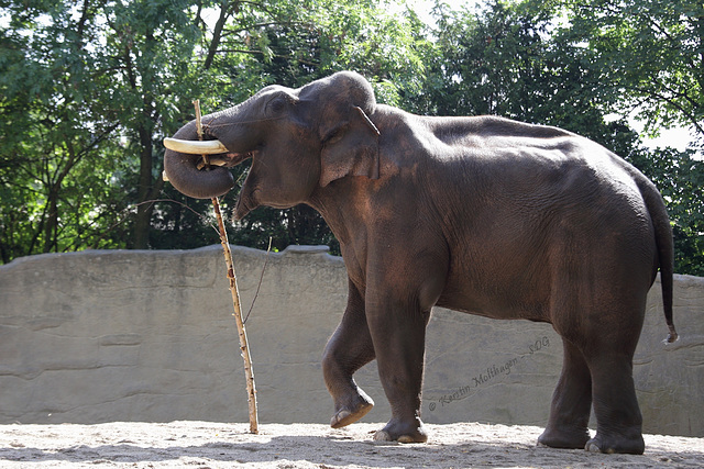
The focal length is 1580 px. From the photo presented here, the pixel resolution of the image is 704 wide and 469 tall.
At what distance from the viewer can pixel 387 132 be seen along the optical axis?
984cm

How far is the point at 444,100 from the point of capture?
84.0ft

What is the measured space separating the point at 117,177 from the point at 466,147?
16582 mm

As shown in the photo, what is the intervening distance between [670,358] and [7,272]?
721cm

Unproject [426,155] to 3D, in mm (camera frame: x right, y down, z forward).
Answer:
(450, -480, 9595)

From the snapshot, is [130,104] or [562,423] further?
[130,104]

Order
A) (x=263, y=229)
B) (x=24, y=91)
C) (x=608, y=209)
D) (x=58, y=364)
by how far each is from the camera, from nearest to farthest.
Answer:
(x=608, y=209)
(x=58, y=364)
(x=24, y=91)
(x=263, y=229)

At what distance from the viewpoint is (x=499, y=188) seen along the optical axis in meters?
9.39

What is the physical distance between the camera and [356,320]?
415 inches

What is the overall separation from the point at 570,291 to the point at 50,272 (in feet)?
30.0

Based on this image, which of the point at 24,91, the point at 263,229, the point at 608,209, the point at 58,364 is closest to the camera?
the point at 608,209

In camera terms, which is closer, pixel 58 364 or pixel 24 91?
pixel 58 364

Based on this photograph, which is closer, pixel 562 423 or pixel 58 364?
pixel 562 423

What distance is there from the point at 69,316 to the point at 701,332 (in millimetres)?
6827

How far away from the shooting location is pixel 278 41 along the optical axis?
24670mm

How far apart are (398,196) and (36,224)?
47.0 feet

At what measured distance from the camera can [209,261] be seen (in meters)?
17.3

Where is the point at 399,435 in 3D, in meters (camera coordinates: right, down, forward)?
(0.28, 1.17, 9.23)

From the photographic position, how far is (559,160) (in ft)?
30.8

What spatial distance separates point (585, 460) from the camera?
328 inches

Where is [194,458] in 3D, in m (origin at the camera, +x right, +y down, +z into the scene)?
(-0.75, 1.07, 7.52)

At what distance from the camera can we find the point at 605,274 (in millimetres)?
8849

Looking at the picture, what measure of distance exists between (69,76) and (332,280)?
4441 mm
